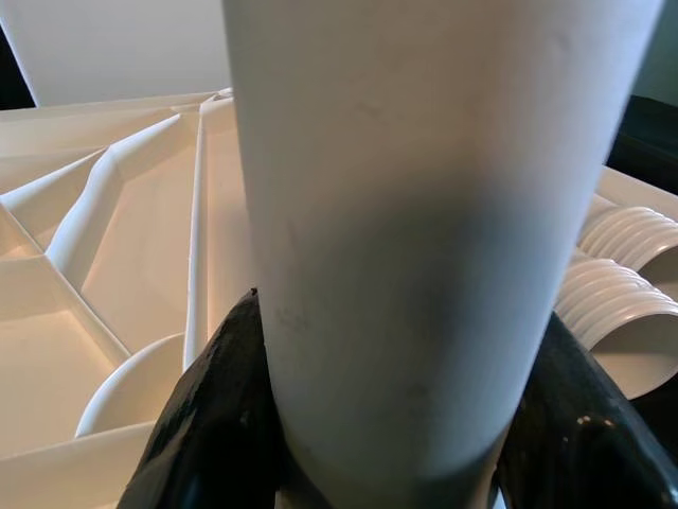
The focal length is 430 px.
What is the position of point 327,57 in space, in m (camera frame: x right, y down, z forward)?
(-0.001, -0.021, 0.047)

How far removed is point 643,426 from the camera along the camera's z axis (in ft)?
0.19

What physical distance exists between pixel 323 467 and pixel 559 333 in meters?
0.04

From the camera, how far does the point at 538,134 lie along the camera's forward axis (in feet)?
0.16

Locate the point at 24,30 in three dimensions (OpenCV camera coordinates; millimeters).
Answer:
(-346, -240, 479)

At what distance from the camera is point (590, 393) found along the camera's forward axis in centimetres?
5.7

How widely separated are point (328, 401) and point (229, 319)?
27mm

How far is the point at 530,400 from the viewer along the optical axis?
0.06 m

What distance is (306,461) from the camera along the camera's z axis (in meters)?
0.06

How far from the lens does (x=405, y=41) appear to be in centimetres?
4.4

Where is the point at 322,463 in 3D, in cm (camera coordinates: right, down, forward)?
(-0.2, 3.0, 6.0)

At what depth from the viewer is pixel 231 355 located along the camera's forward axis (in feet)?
0.21

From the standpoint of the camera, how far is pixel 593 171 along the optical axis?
5.6cm

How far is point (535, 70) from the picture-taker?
0.149ft

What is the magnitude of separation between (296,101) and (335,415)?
0.130 feet
